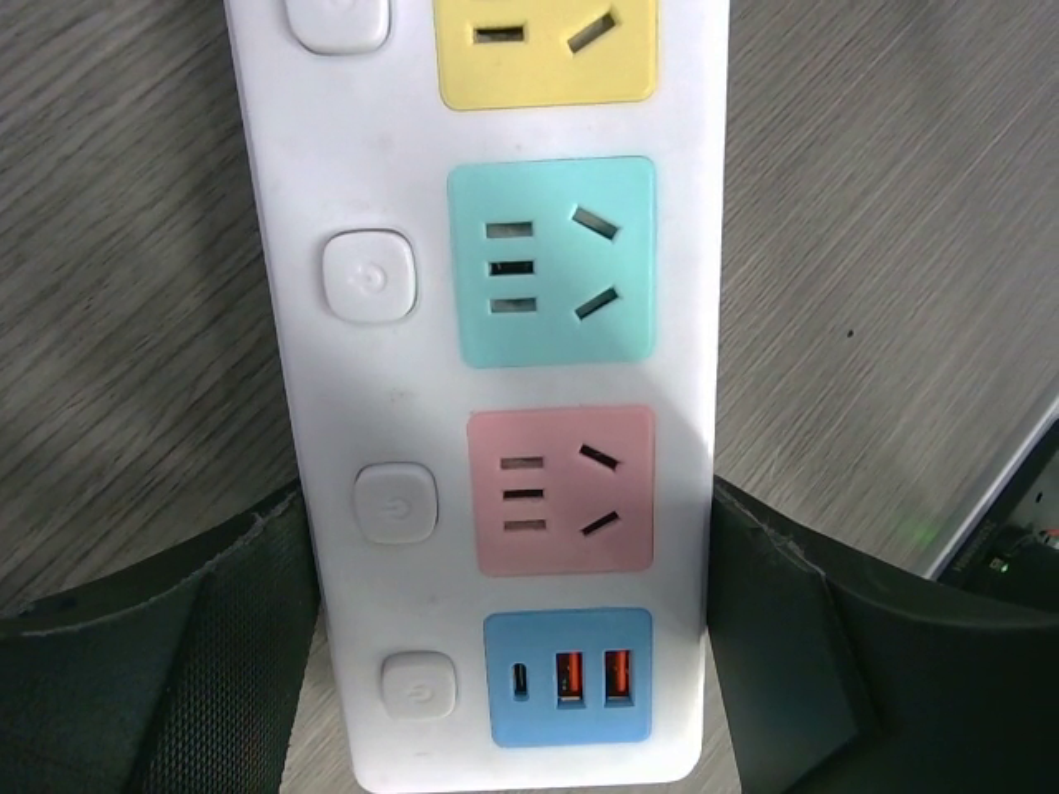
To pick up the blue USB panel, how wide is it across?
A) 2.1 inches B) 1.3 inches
B

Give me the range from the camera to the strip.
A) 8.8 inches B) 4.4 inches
B

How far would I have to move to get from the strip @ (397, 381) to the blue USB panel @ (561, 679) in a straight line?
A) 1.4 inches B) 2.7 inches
B

